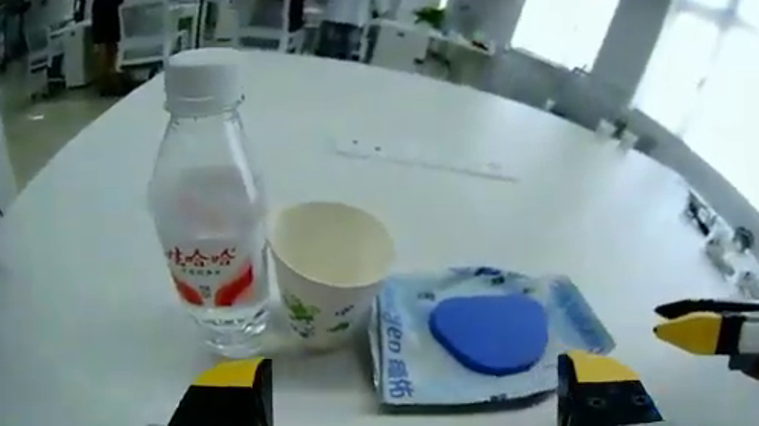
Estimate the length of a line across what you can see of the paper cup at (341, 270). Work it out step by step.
True size ≈ 6.4 cm
Opposite edges: (279, 283), (392, 260)
Size in the image = sqrt((392 - 279)^2 + (283 - 260)^2) = 115 px
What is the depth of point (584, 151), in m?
0.818
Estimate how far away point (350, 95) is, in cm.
61.6
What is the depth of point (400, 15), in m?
4.633
